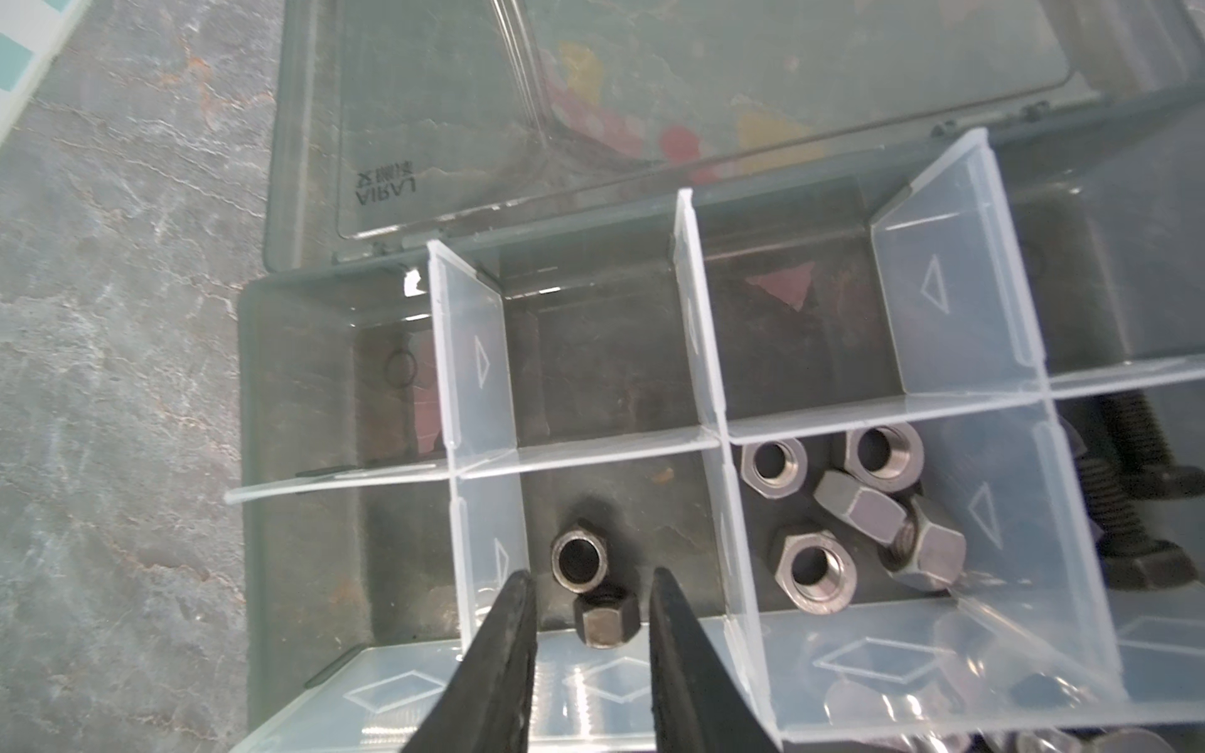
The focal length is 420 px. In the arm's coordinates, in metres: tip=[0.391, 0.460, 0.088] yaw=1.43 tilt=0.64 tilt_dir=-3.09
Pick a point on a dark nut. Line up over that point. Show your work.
Dark nut: at (609, 607)
Spot straight below the gripper: (612, 533)
Offset right in the image ≈ 0.000 m
Offset up in the image ≈ -0.018 m
Image right, in the arm's axes = (cos(yaw), sin(yaw)) = (cos(1.43), sin(1.43)) = (0.140, 0.990)
Image up, in the arm's axes = (-sin(yaw), cos(yaw)) = (-0.990, 0.140)
Move = offset right * image right + offset up * image up = 0.000 * (0.140, 0.990) + (-0.018) * (-0.990, 0.140) = (0.018, -0.003) m
Target = tip + move = (0.391, 0.460) + (0.018, -0.003) = (0.409, 0.457) m
Distance to move = sqrt(0.018^2 + (-0.003)^2) = 0.018 m
Lined up before moving (within 0.02 m)? 0.018 < 0.02, so yes
